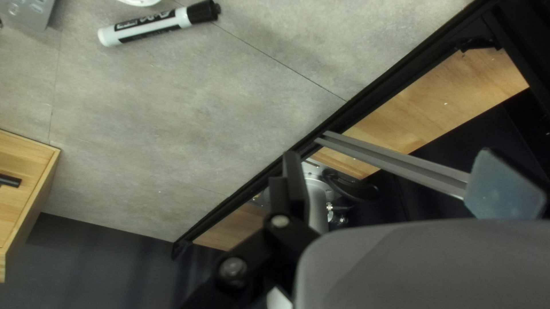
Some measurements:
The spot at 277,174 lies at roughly 50 centimetres from the camera.
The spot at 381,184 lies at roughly 54 centimetres from the camera.
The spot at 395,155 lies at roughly 32 centimetres from the camera.
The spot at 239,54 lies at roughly 32 centimetres from the camera.
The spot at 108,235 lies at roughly 76 centimetres from the camera.
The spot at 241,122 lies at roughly 41 centimetres from the camera.
